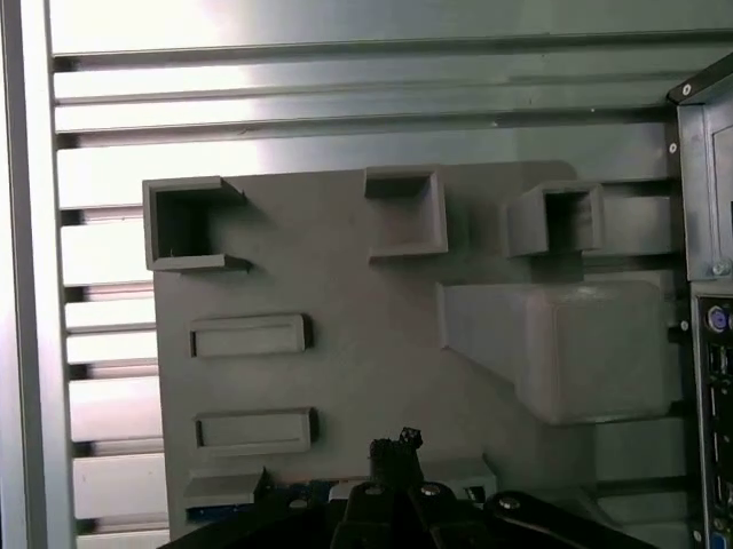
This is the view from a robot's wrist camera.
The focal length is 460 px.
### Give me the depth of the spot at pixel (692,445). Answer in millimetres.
about 235mm

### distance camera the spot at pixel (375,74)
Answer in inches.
about 9.3in

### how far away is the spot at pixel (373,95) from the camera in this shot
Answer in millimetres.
about 235mm

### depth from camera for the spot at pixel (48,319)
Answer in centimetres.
about 23.0cm

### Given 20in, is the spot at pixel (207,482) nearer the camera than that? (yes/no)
yes

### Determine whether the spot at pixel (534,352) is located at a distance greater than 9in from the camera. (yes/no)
no

